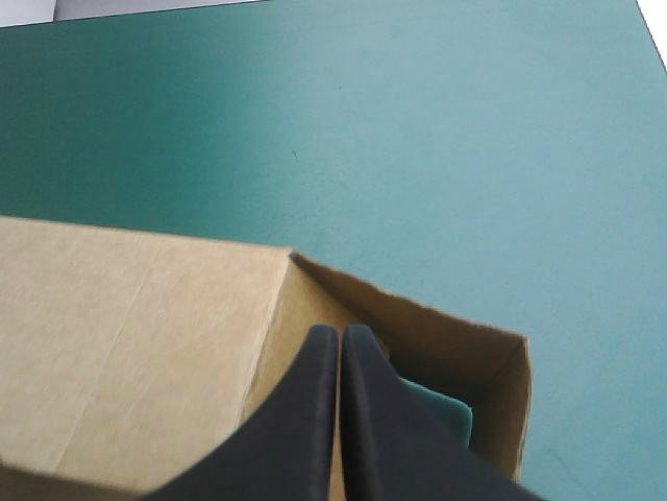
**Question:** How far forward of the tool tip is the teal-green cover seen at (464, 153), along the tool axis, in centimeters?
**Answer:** Around 35.7cm.

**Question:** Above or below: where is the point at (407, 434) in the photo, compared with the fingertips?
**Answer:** Below.

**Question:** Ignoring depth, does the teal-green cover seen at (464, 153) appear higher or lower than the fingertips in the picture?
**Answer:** Higher.

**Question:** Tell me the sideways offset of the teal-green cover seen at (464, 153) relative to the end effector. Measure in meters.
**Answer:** Right: 0.117m.

